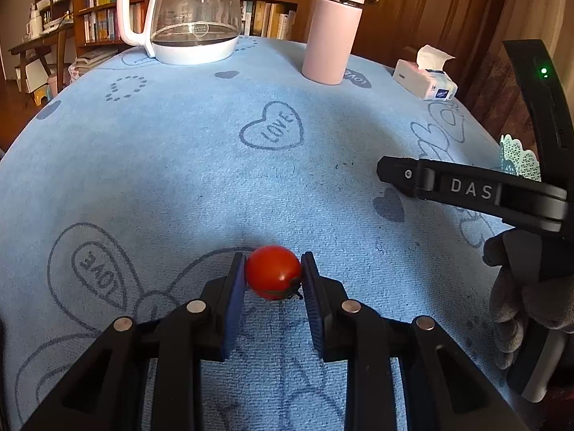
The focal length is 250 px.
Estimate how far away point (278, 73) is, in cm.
31.6
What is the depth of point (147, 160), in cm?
17.2
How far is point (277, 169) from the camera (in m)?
0.19
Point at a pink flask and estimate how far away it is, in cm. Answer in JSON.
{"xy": [334, 27], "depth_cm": 26.1}
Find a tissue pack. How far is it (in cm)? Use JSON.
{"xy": [424, 79], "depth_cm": 35.5}
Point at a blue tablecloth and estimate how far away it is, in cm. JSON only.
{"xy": [195, 156], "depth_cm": 18.5}
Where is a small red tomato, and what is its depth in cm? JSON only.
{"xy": [272, 271], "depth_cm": 10.7}
